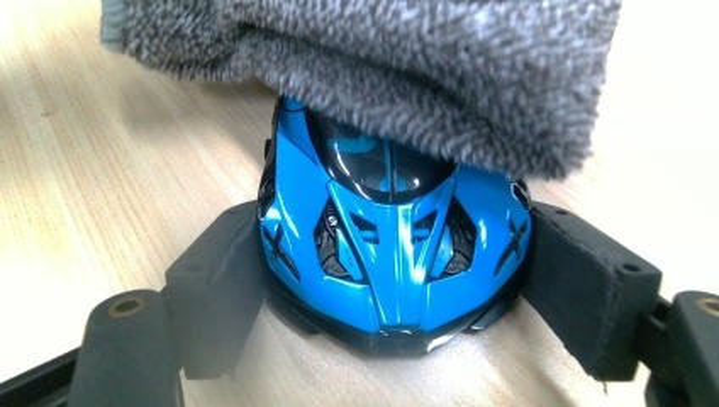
How far does the shiny blue toy car at (394, 236) sit from the cloth at (382, 68)? Use a full sentence.

The Euclidean distance from the cloth at (382, 68) to the shiny blue toy car at (394, 236) measures 41 millimeters.

What is the Euclidean distance between the point at (551, 280) and the point at (156, 284)? Use a full sentence.

The estimated distance from the point at (156, 284) to the point at (551, 280) is 102 millimeters.

depth of the shiny blue toy car at (394, 236)
Use a full sentence.

The distance from the camera to the shiny blue toy car at (394, 236) is 77 millimeters.

What's the distance to the cloth at (382, 68) from the camera position? Use a full sentence.

The distance from the camera to the cloth at (382, 68) is 88 millimeters.

